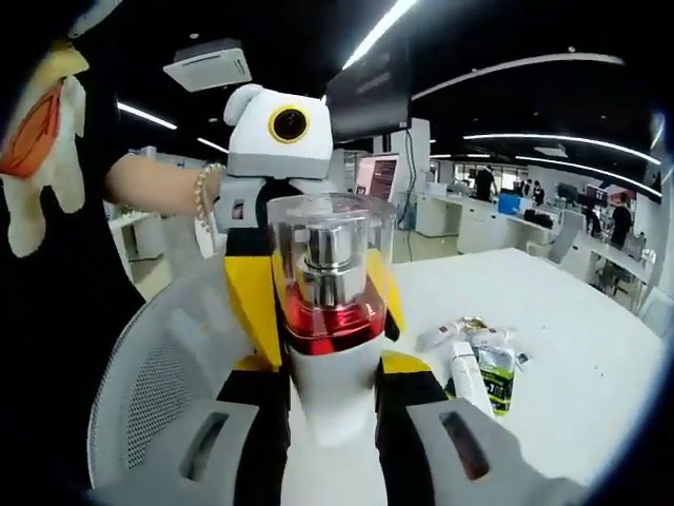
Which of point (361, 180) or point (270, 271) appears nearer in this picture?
point (270, 271)

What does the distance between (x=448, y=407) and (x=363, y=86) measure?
87.2 centimetres

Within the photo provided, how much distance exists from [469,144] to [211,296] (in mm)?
6323

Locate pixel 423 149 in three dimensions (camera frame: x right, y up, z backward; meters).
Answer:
(2.037, 2.380, -4.353)

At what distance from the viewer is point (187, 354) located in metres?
0.221

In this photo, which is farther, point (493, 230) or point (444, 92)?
point (444, 92)

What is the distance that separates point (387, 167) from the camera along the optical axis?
2.425 ft

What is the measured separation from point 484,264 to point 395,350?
2.002 ft

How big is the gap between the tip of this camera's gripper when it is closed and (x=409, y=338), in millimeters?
306

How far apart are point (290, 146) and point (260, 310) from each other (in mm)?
110

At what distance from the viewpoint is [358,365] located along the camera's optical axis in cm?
7.7

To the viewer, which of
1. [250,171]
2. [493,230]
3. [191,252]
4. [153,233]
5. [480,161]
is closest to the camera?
[250,171]

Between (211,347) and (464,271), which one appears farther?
(464,271)

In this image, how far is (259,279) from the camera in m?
0.089

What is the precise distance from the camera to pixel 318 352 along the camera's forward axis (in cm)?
7.0

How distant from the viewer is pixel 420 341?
0.348 meters

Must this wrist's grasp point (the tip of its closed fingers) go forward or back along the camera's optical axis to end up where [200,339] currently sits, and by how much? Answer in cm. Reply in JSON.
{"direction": "forward", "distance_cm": 12.7}

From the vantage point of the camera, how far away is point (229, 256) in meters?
0.094

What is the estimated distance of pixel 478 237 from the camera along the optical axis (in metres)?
2.434

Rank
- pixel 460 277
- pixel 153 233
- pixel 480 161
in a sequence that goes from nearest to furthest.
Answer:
pixel 460 277 → pixel 153 233 → pixel 480 161

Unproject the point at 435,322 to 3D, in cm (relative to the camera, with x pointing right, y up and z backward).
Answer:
(21.6, -14.5, -42.5)

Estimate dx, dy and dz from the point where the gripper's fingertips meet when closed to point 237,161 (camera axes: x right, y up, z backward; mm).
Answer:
(-77, 118, -4)

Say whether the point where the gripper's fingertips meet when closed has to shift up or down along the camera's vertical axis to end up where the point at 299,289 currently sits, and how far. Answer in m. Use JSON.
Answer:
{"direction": "up", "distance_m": 0.045}

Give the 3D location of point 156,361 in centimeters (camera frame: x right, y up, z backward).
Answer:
(-20.0, -12.1, -16.9)

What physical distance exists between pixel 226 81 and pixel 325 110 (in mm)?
3329

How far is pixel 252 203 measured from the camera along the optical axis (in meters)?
0.132

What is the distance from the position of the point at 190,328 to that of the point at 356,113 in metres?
0.832
